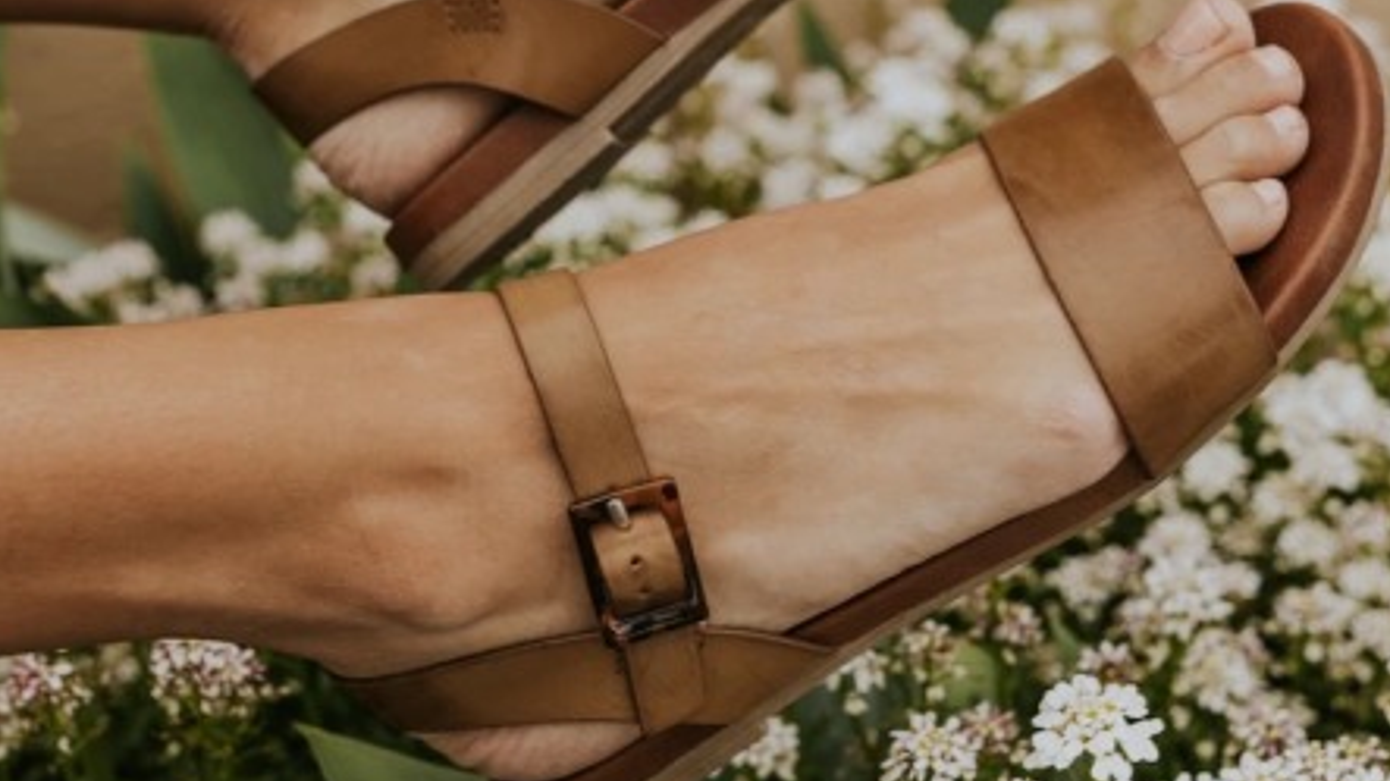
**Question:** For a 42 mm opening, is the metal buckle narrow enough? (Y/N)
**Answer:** Y

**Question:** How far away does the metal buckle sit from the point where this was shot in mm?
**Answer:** 741

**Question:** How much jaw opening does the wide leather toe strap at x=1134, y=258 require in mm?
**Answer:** 36

